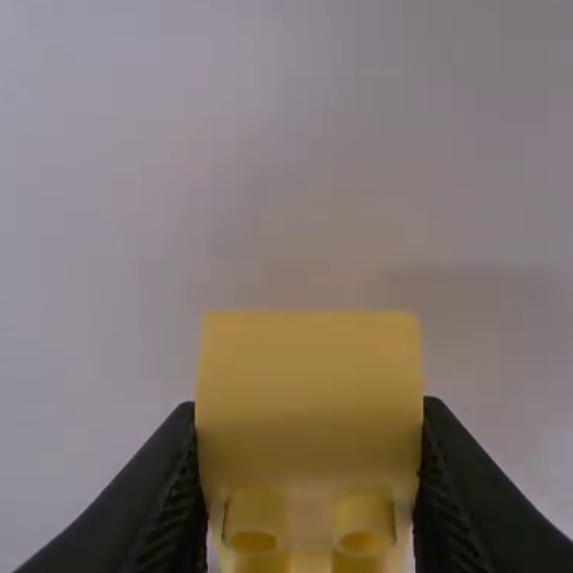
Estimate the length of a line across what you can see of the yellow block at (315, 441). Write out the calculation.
Physical size ≈ 3.0 cm
Opposite edges: (199, 441), (419, 441)
Size in the image = 419 - 199 = 220 px
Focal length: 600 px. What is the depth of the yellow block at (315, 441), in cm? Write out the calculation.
Depth = focal length · physical size / size in the image = 600 · 3.0 / 220 = 8.2 cm
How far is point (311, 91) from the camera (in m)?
0.103
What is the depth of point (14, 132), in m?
0.112
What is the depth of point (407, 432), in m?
0.081
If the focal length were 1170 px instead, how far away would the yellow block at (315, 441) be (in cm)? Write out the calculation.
Depth = focal length · physical size / size in the image = 1170 · 3.0 / 220 = 16.0 cm
